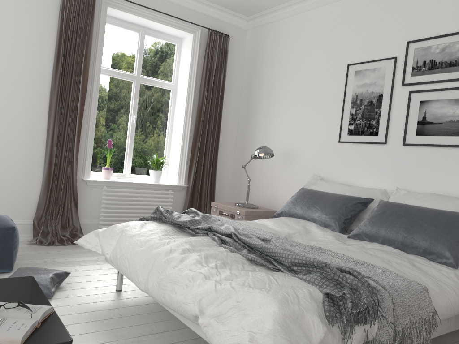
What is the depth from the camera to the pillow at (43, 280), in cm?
278.1
